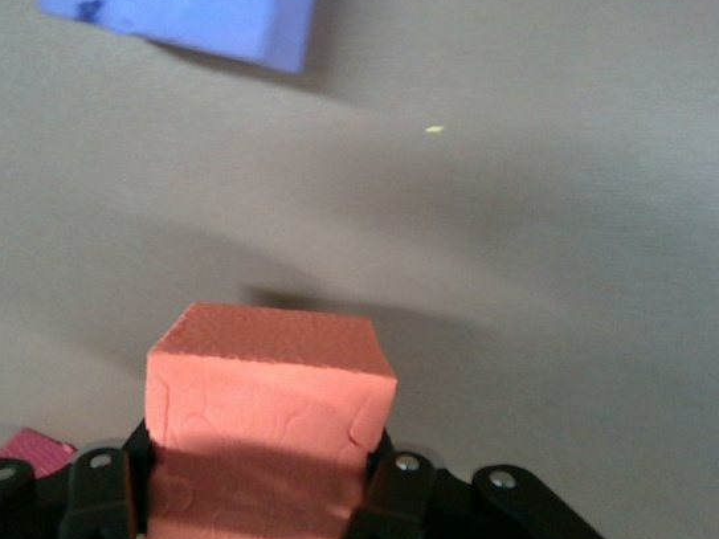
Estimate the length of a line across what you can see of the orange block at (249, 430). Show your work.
Real size ~ 5.6 cm
Edge pixels: (147, 427), (380, 434)
Size in the image = sqrt((380 - 147)**2 + (434 - 427)**2) = 233 px
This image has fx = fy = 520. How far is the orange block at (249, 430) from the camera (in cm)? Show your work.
Distance = focal length * real size / size in the image = 520 * 5.6 / 233 = 12.5 cm
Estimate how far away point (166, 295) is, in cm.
21.5
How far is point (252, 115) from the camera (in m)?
0.190
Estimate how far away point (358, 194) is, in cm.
19.1
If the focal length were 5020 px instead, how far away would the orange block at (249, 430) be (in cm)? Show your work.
Distance = focal length * real size / size in the image = 5020 * 5.6 / 233 = 120.7 cm
